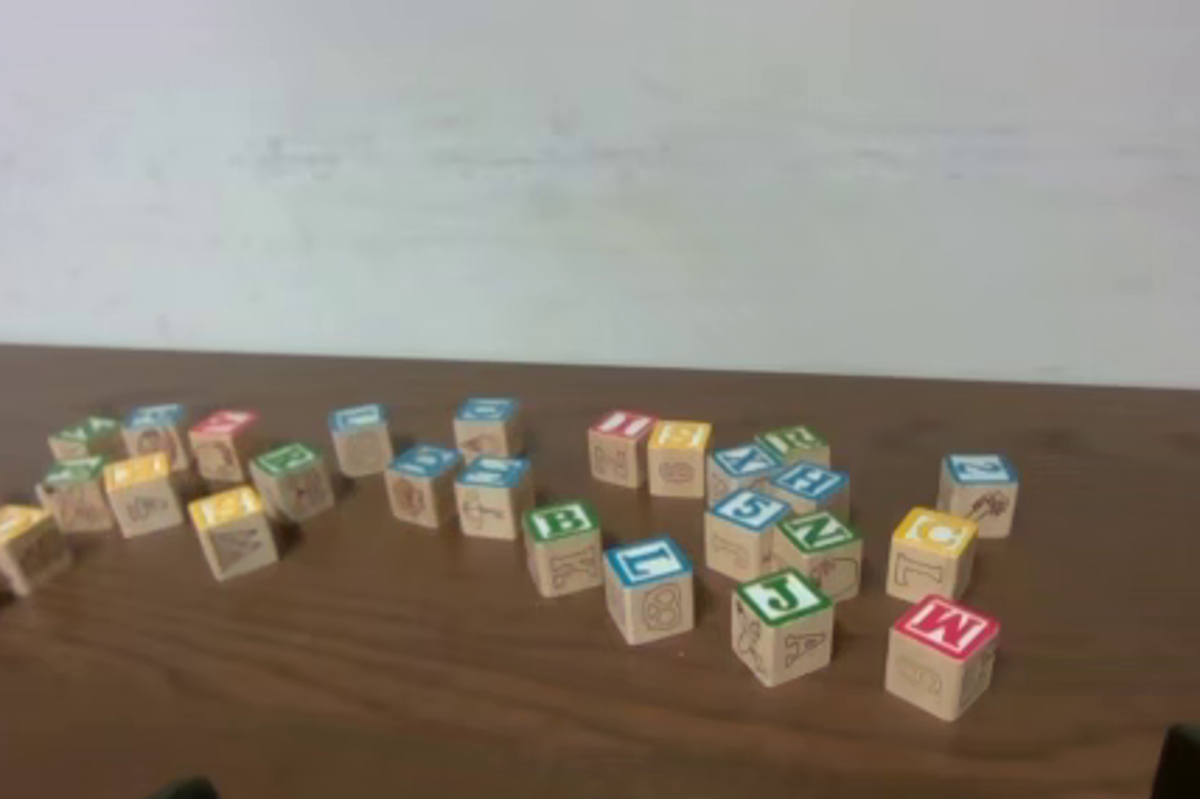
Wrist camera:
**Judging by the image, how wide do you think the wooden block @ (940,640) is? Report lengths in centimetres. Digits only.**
4

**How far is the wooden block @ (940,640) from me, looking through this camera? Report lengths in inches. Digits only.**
13

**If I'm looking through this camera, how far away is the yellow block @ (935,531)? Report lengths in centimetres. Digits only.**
39

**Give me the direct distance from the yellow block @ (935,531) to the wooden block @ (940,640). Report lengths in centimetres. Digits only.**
7

